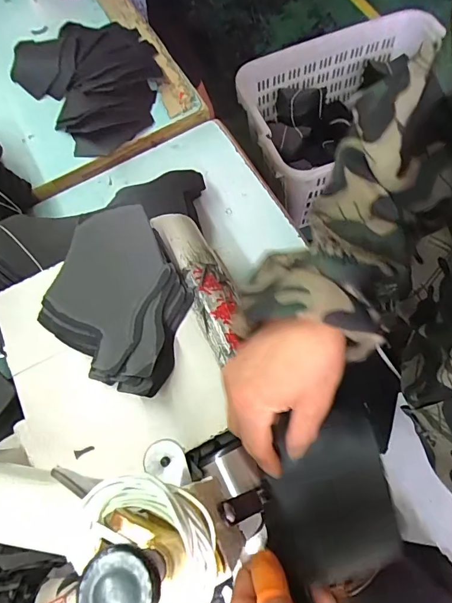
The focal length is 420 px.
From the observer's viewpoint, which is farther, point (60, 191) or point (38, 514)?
point (60, 191)

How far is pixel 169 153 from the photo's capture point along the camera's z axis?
64.5 centimetres

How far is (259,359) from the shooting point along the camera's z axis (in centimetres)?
27.5

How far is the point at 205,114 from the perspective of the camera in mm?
658

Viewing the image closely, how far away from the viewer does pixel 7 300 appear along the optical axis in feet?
1.33

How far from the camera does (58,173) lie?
0.63 m

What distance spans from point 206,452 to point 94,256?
202 millimetres

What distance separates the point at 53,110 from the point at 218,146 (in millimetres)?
272

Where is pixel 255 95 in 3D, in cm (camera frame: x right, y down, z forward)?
(10.0, -68.5, 139.0)

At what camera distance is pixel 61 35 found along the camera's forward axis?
2.402ft

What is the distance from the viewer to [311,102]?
4.753ft

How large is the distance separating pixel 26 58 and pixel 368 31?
1.16 metres

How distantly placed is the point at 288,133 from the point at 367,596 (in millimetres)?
1287

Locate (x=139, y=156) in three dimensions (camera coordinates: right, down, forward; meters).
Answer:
(-0.134, -0.224, 0.647)

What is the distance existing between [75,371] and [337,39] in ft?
4.82

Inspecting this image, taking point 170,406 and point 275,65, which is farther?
point 275,65

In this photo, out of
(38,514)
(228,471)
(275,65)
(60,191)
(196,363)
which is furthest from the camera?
(275,65)

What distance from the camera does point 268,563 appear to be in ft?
0.90

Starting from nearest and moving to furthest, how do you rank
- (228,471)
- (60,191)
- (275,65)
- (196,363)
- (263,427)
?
(263,427), (228,471), (196,363), (60,191), (275,65)

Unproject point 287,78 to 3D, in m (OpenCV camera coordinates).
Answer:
(0.209, -0.760, 1.422)

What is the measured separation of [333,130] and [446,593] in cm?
136.7

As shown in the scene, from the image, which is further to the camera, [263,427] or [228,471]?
[228,471]

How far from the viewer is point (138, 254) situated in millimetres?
390
